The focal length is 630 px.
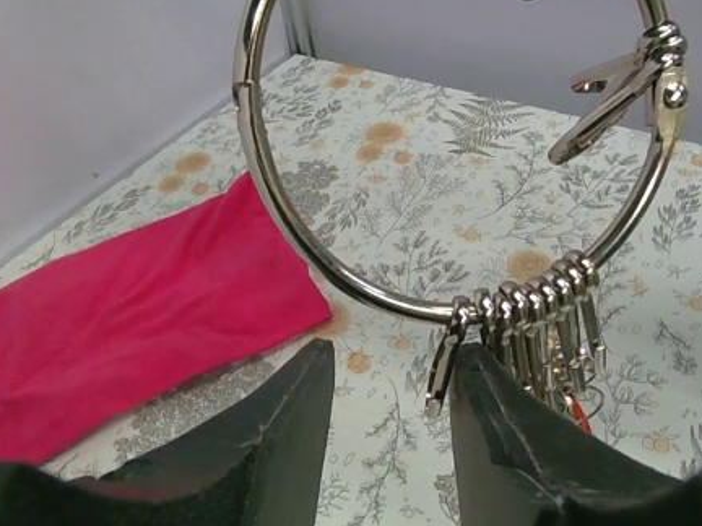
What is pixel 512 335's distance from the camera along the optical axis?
13.1cm

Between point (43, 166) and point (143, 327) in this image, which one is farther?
point (43, 166)

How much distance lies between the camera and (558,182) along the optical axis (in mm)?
622

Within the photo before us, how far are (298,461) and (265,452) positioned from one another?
2.1cm

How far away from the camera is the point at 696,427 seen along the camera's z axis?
0.413 metres

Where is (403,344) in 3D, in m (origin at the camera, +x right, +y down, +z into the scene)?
(0.043, 0.066, 0.504)

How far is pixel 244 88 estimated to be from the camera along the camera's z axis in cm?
12.0

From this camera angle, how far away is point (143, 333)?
0.528 meters

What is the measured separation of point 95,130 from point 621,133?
0.580 m

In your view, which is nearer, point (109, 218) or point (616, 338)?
point (616, 338)

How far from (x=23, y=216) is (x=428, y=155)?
434 millimetres

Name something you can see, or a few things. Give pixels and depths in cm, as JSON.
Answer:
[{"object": "snap hook", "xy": [619, 83], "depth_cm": 12.4}, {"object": "magenta cloth", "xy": [124, 327], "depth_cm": 53.7}]

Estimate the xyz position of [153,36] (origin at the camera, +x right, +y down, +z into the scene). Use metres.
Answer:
(-0.226, -0.260, 0.750)

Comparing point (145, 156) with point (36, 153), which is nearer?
point (36, 153)

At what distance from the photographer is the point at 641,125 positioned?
0.677 meters

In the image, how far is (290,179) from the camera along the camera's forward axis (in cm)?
68.7

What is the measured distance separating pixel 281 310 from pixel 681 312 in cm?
32.4

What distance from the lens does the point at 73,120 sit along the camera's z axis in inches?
27.76
